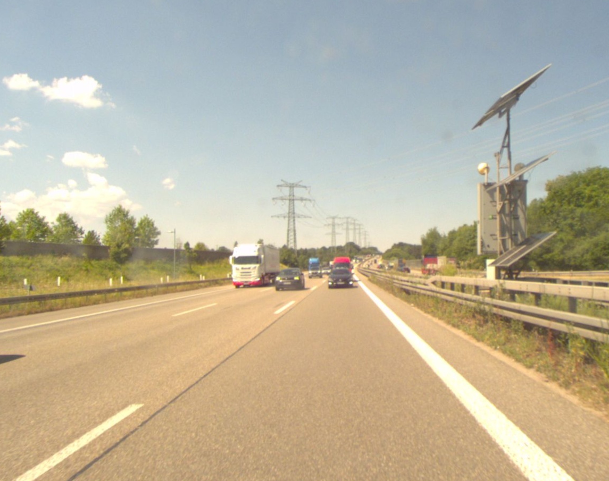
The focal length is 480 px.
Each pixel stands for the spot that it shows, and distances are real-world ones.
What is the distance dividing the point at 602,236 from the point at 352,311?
69040 mm

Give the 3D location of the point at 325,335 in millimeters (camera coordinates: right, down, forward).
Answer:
(564, 2382, 11978)

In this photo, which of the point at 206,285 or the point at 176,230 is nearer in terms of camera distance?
the point at 206,285

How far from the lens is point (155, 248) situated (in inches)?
3146

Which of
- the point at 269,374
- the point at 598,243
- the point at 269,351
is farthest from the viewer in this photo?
the point at 598,243

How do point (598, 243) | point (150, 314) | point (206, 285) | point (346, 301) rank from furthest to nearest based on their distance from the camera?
point (598, 243)
point (206, 285)
point (346, 301)
point (150, 314)

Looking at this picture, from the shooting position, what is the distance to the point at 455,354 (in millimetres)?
8638

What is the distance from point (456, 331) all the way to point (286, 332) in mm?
4279

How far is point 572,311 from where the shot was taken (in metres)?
7.70

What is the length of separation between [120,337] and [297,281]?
70.3ft

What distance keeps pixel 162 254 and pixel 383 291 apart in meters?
59.5

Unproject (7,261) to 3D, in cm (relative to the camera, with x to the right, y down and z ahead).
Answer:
(-2932, 230, 5080)

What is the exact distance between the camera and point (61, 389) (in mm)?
7340

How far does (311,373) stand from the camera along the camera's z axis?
24.7 feet

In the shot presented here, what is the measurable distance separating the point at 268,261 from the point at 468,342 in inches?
1422

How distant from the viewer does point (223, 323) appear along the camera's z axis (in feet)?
50.2

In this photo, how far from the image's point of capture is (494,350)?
337 inches

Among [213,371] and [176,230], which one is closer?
[213,371]

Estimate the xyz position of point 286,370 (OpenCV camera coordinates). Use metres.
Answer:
(-0.27, 2.15, 7.90)

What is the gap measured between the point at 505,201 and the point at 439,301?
3.71m

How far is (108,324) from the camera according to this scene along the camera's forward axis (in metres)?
16.6

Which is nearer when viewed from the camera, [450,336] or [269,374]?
[269,374]

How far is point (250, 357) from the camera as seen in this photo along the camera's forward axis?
910 cm
